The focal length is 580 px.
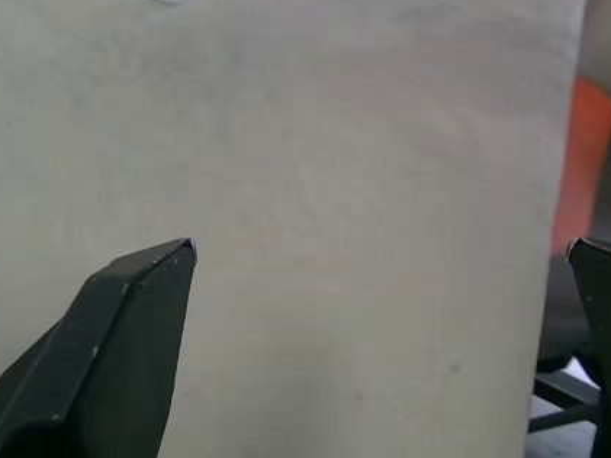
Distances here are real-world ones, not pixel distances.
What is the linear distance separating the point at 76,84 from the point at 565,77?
0.962 ft

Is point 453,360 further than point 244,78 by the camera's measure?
No

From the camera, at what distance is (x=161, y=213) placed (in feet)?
0.684

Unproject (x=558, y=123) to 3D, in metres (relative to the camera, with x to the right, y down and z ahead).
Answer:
(0.147, -0.061, 0.324)

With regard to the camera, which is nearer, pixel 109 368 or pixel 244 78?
pixel 109 368

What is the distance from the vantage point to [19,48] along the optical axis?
0.247 m

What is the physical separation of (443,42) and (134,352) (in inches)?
12.85

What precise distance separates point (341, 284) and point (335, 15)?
0.202 meters

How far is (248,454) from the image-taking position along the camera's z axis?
152 mm

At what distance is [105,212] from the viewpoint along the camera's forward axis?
20.2 centimetres

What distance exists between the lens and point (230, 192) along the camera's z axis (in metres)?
0.225

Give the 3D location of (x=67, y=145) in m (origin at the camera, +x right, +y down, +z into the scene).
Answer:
(-0.090, -0.032, 0.219)

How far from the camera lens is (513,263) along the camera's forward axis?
23.9cm

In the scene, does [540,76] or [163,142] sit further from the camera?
[540,76]

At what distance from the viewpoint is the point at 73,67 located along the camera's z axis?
248mm

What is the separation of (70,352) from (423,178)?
0.216 metres

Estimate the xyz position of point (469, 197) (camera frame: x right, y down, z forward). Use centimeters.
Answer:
(7.6, -1.4, 26.1)

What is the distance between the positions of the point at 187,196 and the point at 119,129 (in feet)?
0.142

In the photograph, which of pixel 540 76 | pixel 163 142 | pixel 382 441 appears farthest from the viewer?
pixel 540 76

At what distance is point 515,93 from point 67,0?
24.9 cm

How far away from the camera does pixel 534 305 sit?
0.224m

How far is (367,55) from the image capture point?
0.320 metres

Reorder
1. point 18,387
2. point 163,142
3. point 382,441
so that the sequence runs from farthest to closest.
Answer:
point 163,142 → point 382,441 → point 18,387
